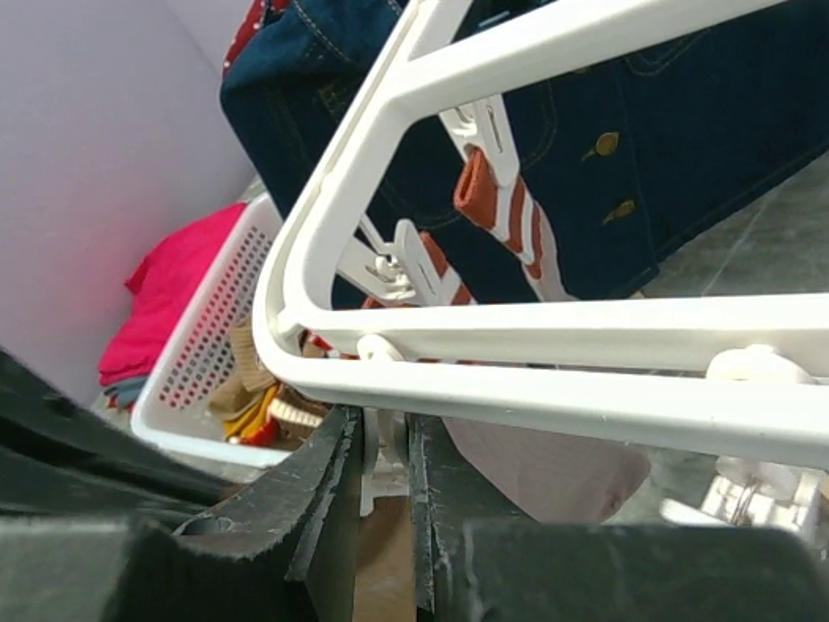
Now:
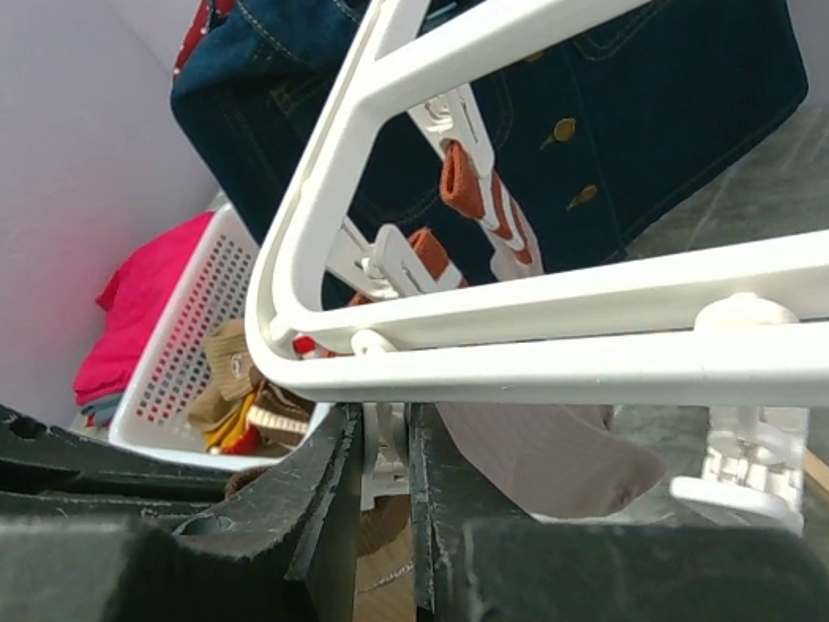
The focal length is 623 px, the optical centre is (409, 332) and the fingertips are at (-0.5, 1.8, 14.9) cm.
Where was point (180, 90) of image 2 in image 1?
[230, 84]
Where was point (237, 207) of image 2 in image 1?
[275, 200]
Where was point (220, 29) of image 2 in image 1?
[274, 25]
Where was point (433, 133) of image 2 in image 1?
[459, 137]
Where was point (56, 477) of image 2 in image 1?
[80, 456]
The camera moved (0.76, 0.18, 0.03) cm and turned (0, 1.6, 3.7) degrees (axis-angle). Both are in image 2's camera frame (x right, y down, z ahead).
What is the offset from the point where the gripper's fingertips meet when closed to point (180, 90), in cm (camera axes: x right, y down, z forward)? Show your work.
In image 1: (230, 84)
Lens distortion: small
With the camera's turn undone = (230, 84) rotated by (0, -1.6, -3.7) degrees = (195, 95)
Parallax in x = 195 - 180 = 15 px
Pixels from centre = 195 - 409 = -214 px
Depth = (focal length * move right - pixels from centre * move ahead) / parallax = (623 * 0.76 - (-214) * 0.03) / 15 = (473.48 - (-6.42)) / 15 = 479.9 / 15 = 32.0 cm
Right of the camera = (x - centre x) * depth / focal length = (180 - 409) * 32.0 / 623 = -11.8 cm
Down from the camera = (y - centre y) * depth / focal length = (90 - 332) * 32.0 / 623 = -12.4 cm
Offset = (right, down, depth) - fingertips = (-11.8, -12.4, 32.0) - (-0.5, 1.8, 14.9) = (-11.3, -14.2, 17.1) cm
Between the fingers? no
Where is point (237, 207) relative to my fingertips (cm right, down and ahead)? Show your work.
In image 1: (275, 200)
Lens distortion: small, but the point shifts too little to triangulate reliably
Estimated depth: about 38.0 cm
Right of the camera = (x - centre x) * depth / focal length = (237 - 409) * 38.0 / 623 = -10.5 cm
Down from the camera = (y - centre y) * depth / focal length = (207 - 332) * 38.0 / 623 = -7.6 cm
Offset = (right, down, depth) - fingertips = (-10.5, -7.6, 38.0) - (-0.5, 1.8, 14.9) = (-10.0, -9.4, 23.1) cm
Between the fingers? no
